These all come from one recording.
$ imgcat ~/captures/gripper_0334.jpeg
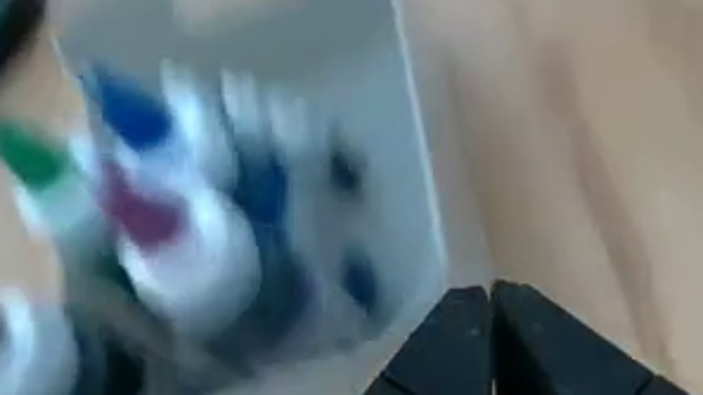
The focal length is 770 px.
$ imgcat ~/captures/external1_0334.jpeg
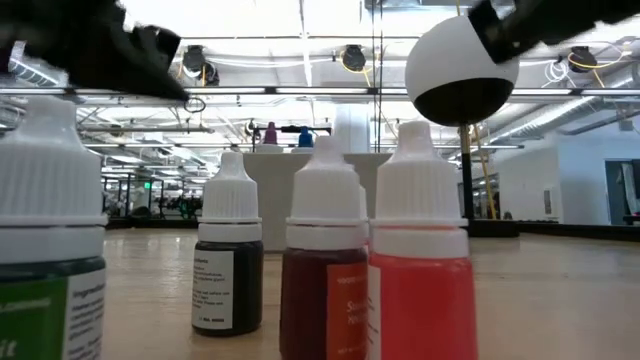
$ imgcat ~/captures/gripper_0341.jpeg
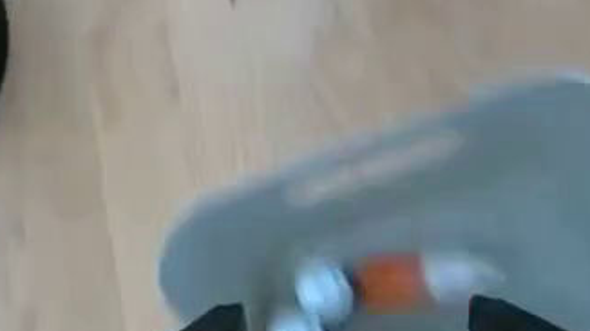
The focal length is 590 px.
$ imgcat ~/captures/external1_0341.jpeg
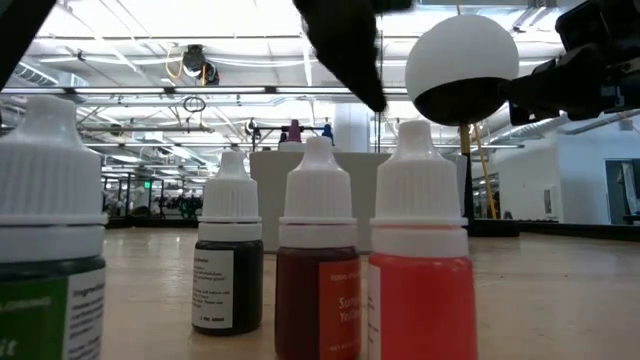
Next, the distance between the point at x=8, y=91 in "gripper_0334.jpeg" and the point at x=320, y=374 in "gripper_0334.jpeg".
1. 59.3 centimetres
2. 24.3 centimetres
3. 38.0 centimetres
3
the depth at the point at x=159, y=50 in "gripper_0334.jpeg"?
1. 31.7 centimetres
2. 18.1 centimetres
1
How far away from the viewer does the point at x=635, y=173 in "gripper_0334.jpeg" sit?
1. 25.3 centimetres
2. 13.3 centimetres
1
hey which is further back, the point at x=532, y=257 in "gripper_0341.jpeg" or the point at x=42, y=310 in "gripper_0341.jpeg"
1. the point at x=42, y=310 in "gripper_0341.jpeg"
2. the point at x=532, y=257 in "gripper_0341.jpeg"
1
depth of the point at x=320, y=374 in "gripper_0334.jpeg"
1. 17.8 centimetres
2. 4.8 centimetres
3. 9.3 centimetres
1
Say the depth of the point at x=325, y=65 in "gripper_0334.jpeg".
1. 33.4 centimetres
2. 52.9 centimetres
1
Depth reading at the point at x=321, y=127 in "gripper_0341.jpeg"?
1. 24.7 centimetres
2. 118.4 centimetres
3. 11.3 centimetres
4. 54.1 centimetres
1
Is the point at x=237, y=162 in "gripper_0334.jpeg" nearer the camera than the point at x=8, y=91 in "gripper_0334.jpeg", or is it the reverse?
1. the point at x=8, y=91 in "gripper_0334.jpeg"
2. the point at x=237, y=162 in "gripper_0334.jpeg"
2
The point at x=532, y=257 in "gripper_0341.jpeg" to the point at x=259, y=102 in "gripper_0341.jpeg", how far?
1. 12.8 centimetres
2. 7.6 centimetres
1
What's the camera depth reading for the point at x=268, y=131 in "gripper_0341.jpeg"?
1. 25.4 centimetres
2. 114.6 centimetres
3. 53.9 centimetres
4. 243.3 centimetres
1
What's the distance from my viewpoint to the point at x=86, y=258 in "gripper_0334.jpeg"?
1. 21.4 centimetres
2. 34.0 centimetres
1
